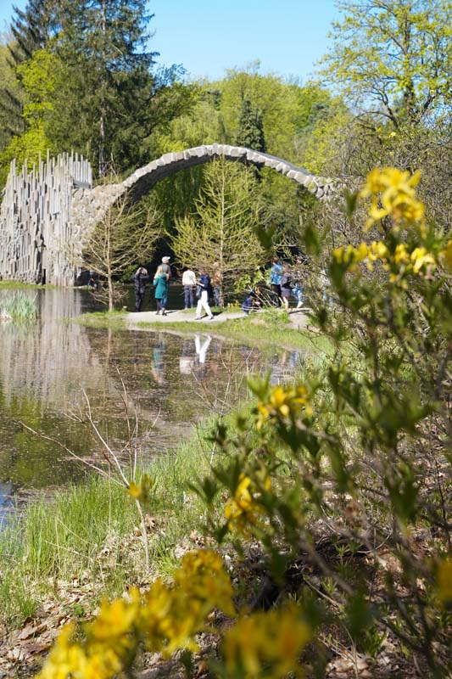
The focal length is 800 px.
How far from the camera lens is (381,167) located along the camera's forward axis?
336 inches

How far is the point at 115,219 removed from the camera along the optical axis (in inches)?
869

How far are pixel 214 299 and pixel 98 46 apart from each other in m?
21.5

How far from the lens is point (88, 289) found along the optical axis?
3388 centimetres

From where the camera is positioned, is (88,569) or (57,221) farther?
(57,221)

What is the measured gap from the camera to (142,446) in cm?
684

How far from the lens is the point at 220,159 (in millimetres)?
24266

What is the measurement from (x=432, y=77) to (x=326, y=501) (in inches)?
864

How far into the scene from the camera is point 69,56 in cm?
4278

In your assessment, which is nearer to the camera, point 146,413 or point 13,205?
point 146,413

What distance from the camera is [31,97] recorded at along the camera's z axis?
5072 centimetres

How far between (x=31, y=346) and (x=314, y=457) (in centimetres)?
1269

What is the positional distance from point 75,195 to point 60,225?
1592 millimetres

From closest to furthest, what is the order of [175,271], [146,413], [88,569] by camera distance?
1. [88,569]
2. [146,413]
3. [175,271]

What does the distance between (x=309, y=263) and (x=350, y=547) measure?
531 cm

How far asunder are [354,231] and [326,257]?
66cm

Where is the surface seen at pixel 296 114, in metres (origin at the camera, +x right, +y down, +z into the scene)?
(5.73, -18.33, 64.81)

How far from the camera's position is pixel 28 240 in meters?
34.6

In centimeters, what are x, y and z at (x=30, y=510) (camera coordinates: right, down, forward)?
(-111, 97, 450)

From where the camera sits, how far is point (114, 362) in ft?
40.3

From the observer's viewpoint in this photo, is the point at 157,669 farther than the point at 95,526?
No

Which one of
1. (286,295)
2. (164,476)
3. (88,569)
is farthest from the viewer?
(286,295)

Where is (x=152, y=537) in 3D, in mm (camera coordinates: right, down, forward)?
(-399, 1071, 4305)
